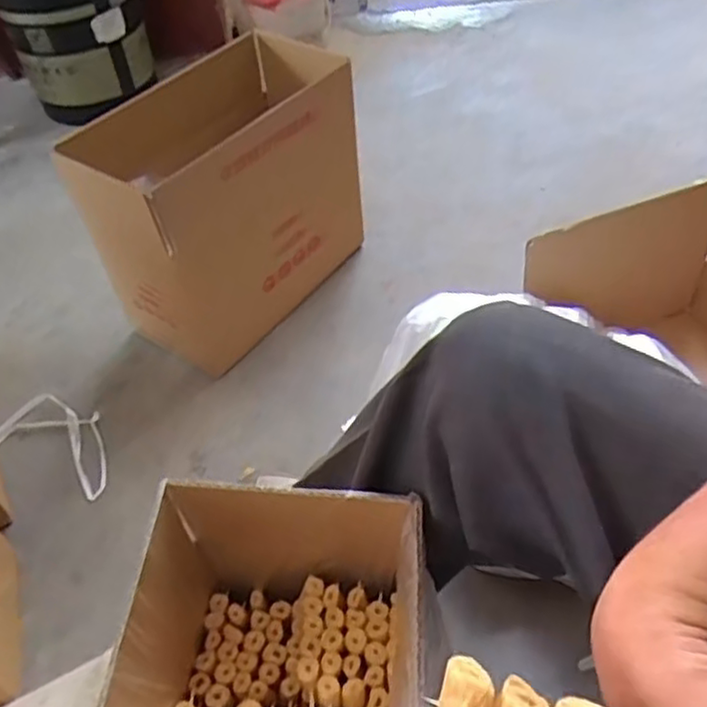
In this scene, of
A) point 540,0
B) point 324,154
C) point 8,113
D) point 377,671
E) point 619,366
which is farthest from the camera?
point 540,0

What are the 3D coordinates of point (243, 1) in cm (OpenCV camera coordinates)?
(-21.3, -68.0, 136.4)

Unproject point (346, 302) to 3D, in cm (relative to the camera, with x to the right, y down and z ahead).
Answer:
(-1.1, -8.0, 109.6)

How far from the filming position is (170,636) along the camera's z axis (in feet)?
1.753

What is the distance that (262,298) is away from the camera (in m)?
0.999

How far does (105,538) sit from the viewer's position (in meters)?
0.859

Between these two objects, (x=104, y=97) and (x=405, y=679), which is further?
(x=104, y=97)

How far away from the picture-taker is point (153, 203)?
0.772 metres

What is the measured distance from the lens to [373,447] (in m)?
0.489

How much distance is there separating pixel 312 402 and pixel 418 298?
28.8cm

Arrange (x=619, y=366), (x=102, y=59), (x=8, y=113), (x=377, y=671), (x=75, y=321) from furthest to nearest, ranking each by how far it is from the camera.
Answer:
(x=8, y=113) → (x=102, y=59) → (x=75, y=321) → (x=377, y=671) → (x=619, y=366)

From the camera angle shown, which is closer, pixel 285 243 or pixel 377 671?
pixel 377 671

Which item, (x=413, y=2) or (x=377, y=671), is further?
(x=413, y=2)

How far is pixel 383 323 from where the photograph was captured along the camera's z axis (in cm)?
109.2

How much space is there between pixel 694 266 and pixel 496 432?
75.3 centimetres

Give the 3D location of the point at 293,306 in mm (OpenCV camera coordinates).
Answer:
(-90, -69, 1046)

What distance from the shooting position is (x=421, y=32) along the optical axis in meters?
1.486

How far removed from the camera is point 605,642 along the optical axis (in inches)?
10.79

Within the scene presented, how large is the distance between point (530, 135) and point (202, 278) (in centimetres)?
85.2

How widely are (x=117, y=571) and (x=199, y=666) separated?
10.94 inches

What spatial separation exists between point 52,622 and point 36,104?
108.6 centimetres

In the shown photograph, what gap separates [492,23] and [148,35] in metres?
0.724

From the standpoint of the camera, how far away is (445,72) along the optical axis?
57.58 inches
